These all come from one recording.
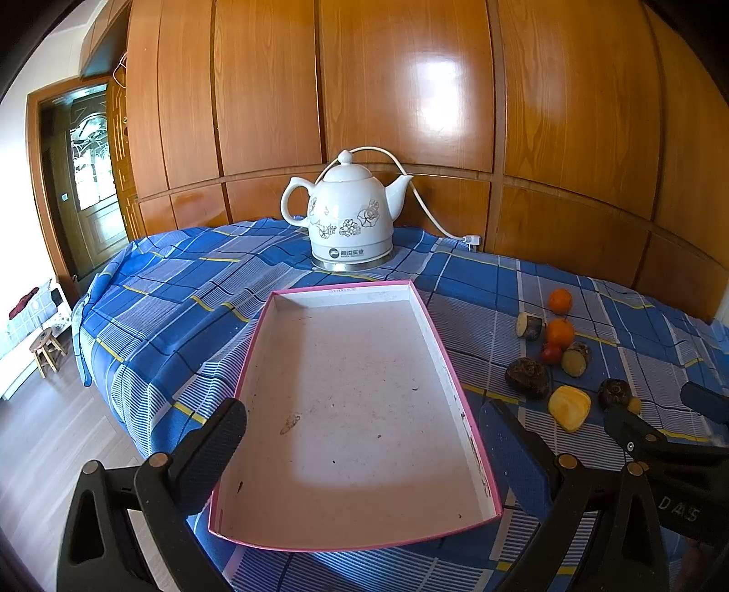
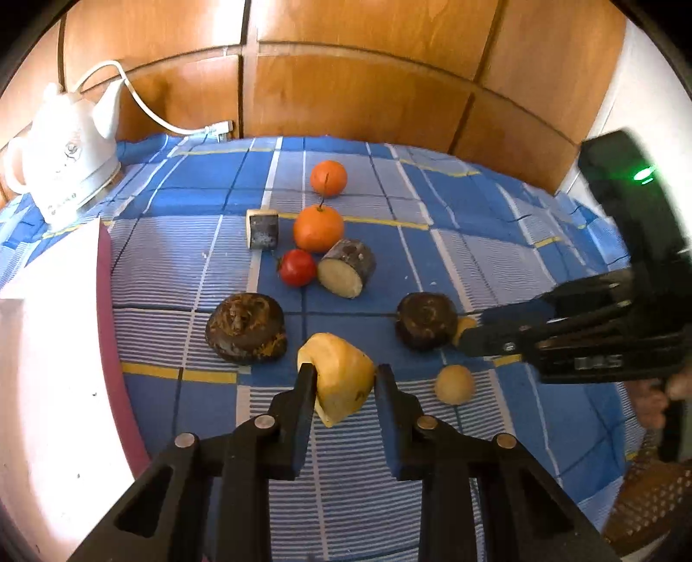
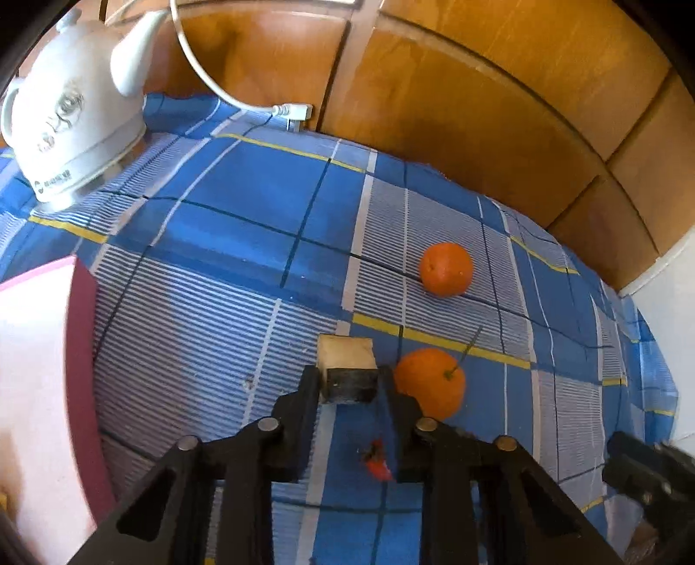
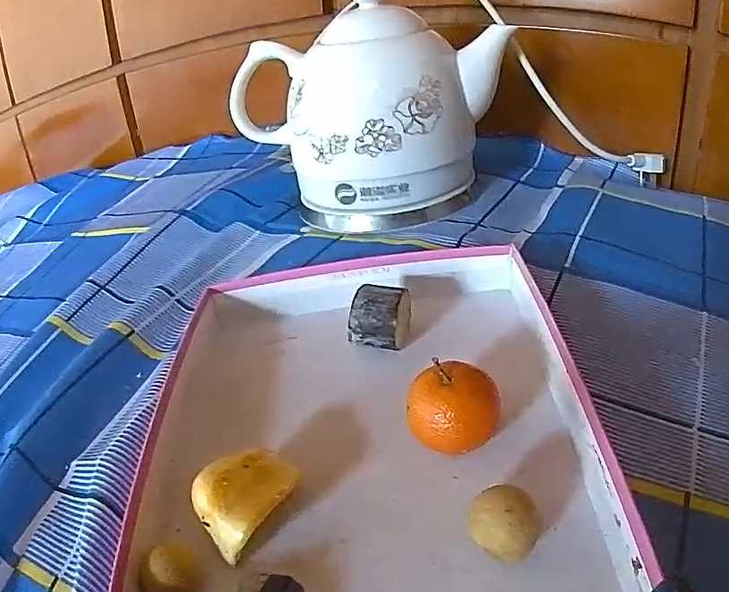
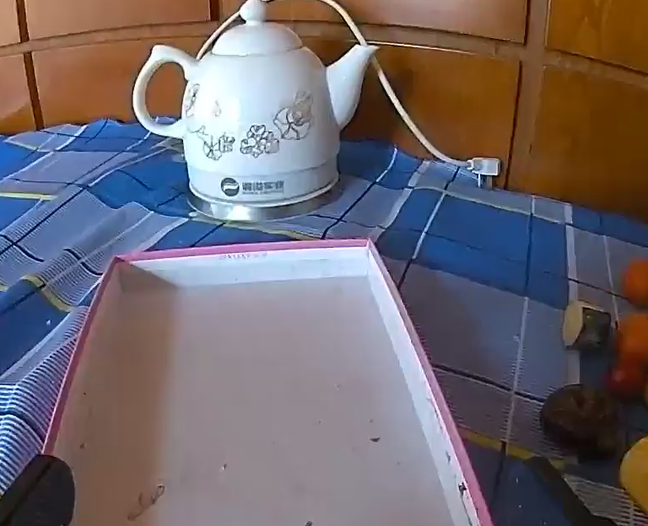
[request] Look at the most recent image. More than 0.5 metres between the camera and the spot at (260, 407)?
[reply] no
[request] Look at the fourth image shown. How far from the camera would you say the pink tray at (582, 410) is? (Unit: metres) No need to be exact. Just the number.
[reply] 0.20
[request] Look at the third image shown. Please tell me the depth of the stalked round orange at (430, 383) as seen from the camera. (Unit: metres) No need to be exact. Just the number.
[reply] 0.12
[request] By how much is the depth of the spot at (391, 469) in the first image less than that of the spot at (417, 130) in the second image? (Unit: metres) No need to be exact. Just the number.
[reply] 0.20
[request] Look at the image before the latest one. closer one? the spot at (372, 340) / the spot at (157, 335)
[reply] spot at (372, 340)
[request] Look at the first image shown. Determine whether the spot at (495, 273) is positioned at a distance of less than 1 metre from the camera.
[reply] yes
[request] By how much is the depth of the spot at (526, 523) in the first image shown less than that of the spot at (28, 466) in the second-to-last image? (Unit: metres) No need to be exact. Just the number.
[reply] 0.12
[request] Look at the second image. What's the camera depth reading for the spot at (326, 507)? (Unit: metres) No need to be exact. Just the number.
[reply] 0.11
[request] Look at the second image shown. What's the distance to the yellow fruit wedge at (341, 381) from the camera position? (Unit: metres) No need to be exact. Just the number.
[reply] 0.11
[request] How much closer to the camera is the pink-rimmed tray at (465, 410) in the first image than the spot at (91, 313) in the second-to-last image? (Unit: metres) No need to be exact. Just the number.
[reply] 0.20
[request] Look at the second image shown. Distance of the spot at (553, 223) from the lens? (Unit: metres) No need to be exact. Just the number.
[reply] 0.37
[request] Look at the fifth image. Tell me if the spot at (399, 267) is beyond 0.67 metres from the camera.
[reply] no
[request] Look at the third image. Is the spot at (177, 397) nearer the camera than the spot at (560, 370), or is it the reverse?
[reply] spot at (177, 397)
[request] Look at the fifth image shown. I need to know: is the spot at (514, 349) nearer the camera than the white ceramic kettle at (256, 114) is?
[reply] yes
